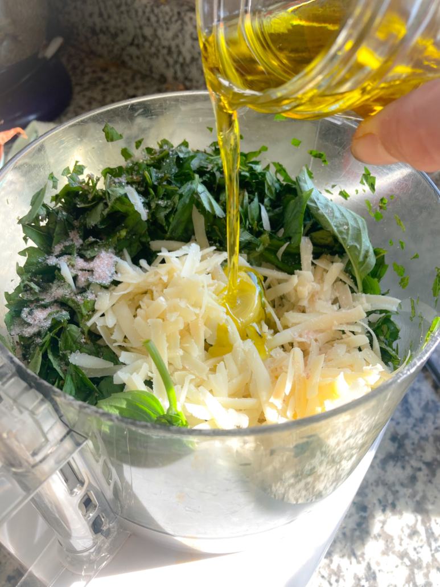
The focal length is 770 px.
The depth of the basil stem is 11 in.
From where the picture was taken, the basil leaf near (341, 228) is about 13 in away.
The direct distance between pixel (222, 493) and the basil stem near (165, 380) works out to 2 in.
